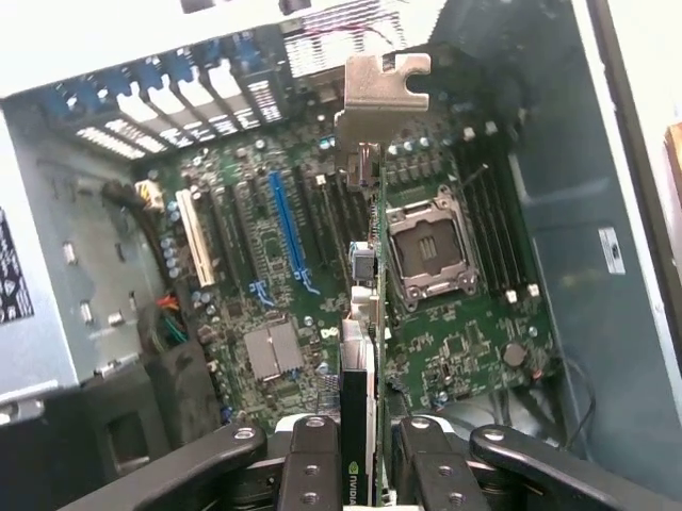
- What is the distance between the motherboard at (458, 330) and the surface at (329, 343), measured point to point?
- ~11.8 cm
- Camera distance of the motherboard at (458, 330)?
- ~38.1 cm
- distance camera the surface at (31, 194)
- ~23.8 cm
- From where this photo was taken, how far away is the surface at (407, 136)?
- ~37.8 cm
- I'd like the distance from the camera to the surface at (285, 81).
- ~32.4 cm
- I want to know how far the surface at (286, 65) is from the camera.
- ~30.4 cm
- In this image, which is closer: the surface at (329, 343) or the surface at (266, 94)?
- the surface at (266, 94)
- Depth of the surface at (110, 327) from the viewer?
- ~27.9 cm
